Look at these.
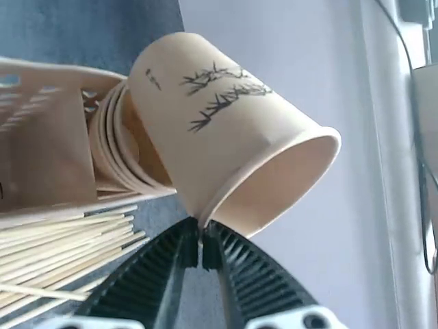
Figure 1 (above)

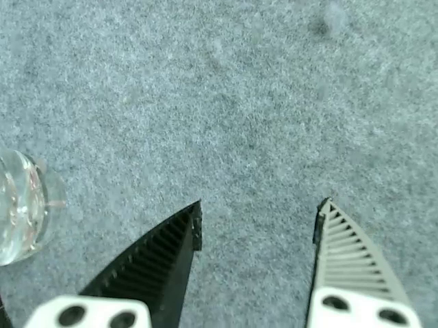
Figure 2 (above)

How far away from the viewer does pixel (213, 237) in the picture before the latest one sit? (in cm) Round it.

As far as I can tell, pixel (213, 237) in the picture before the latest one is 11 cm from the camera.

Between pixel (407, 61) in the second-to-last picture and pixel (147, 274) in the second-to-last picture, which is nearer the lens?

Of pixel (407, 61) in the second-to-last picture and pixel (147, 274) in the second-to-last picture, the one nearer the lens is pixel (147, 274) in the second-to-last picture.

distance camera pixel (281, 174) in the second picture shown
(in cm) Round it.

The distance between the camera and pixel (281, 174) in the second picture shown comes out to 16 cm.

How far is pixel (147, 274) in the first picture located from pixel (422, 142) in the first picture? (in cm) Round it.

The distance from pixel (147, 274) in the first picture to pixel (422, 142) in the first picture is 30 cm.

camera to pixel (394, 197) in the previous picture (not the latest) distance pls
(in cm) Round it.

Relative to the camera, pixel (394, 197) in the previous picture (not the latest) sits at a depth of 32 cm.

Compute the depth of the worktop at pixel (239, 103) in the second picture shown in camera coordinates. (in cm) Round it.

The distance between the camera and the worktop at pixel (239, 103) in the second picture shown comes out to 17 cm.

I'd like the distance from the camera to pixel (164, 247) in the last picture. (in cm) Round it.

The camera is separated from pixel (164, 247) in the last picture by 10 cm.

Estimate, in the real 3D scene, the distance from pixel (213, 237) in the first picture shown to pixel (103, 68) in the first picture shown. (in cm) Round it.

The segment joining pixel (213, 237) in the first picture shown and pixel (103, 68) in the first picture shown has a length of 30 cm.

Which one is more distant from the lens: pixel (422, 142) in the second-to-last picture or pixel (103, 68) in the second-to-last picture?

Of pixel (422, 142) in the second-to-last picture and pixel (103, 68) in the second-to-last picture, the more remote from the camera is pixel (103, 68) in the second-to-last picture.

